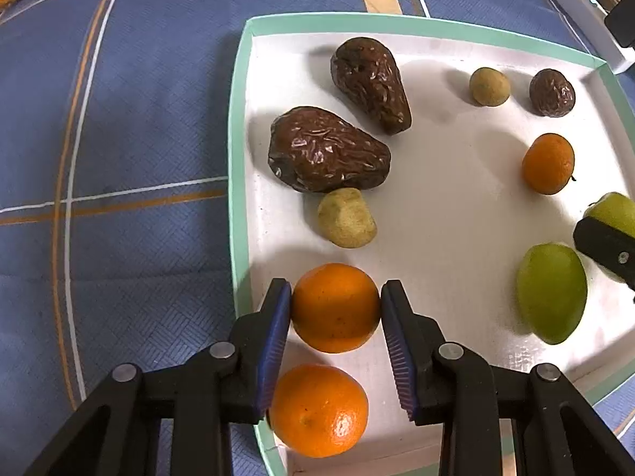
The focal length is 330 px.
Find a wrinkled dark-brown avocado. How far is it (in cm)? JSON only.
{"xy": [328, 150], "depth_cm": 13.2}
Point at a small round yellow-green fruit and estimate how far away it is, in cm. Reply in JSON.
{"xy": [490, 87], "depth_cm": 16.7}
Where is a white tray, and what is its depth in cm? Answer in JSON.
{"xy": [451, 26], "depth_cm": 17.2}
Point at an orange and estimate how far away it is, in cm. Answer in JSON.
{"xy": [336, 308], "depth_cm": 10.5}
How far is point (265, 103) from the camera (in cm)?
16.7
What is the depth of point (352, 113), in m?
0.170
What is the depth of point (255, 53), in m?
0.166
